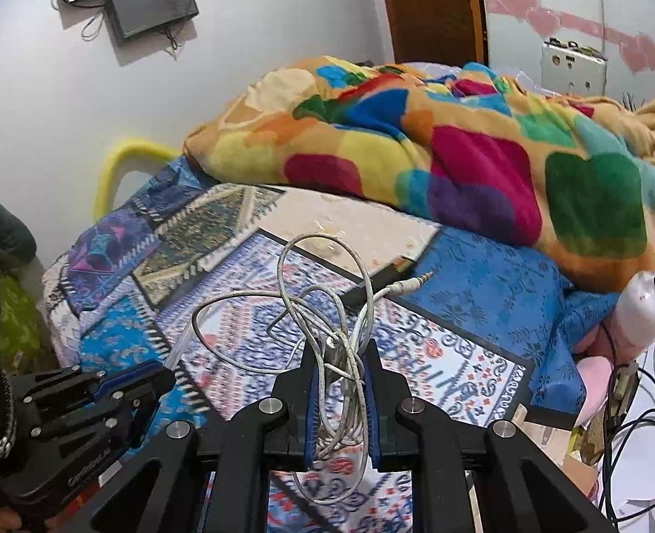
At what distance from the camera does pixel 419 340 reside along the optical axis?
8.48 inches

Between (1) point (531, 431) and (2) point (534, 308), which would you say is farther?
(2) point (534, 308)

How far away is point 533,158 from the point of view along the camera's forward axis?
0.909ft

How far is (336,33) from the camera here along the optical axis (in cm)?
169.1

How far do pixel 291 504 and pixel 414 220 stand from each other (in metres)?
0.29

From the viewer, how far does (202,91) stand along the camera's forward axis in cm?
117.2

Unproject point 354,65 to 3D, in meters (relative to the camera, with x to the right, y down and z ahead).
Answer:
(0.077, -0.607, 0.750)

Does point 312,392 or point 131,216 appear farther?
point 131,216

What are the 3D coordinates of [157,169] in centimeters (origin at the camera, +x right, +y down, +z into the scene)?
(-76.5, -43.8, 113.7)

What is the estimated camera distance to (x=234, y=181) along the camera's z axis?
536 mm

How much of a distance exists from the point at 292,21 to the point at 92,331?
192.5 cm

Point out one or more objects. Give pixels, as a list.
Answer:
- white pump bottle (644, 304)

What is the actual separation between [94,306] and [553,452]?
567mm

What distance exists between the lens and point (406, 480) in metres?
0.15

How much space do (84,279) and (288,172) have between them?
1.272ft

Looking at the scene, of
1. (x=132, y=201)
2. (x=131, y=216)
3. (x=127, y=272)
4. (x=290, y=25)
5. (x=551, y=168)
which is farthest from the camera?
(x=290, y=25)

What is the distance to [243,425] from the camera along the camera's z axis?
65 mm

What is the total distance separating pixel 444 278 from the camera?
249mm
